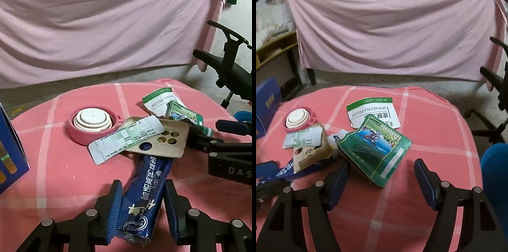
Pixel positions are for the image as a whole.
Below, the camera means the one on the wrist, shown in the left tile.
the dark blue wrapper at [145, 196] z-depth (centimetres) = 10.8
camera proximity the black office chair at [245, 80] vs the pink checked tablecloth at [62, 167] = pink checked tablecloth
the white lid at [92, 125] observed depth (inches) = 5.8
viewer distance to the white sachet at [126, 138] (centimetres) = 14.9
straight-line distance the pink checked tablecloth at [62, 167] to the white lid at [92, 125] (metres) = 0.052
